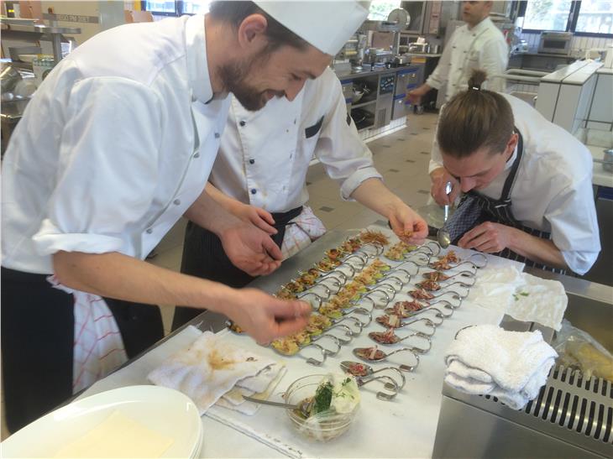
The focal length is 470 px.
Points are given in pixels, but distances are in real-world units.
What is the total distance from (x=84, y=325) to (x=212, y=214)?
418mm

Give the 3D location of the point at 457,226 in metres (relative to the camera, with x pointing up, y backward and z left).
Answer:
(0.01, -1.84, -0.59)

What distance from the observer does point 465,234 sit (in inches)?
63.7

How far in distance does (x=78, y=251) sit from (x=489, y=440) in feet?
2.43

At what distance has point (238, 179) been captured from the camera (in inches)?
59.9

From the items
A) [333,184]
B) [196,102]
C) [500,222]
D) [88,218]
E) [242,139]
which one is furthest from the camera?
[333,184]

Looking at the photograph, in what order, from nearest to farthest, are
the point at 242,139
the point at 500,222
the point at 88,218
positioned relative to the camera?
the point at 88,218, the point at 242,139, the point at 500,222

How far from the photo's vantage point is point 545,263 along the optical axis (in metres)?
1.62

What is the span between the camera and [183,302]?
2.68 feet

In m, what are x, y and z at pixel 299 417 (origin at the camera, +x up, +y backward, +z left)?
(-0.33, -0.83, 0.01)

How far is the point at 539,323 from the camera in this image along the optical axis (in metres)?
1.20

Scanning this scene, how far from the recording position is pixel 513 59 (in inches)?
345

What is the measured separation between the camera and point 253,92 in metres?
0.93

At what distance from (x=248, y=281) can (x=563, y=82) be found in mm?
2017

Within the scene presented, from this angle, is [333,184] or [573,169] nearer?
[573,169]

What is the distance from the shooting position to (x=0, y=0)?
4.59 meters

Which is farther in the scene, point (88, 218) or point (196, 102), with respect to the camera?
point (196, 102)

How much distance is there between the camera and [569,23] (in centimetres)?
872

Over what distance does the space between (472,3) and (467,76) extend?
0.65 m

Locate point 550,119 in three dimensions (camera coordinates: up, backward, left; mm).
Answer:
(600, -2562, -1330)

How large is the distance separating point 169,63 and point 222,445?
69 centimetres

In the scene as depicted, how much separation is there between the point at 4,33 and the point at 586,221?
5.71 m

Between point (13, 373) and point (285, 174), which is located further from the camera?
point (285, 174)
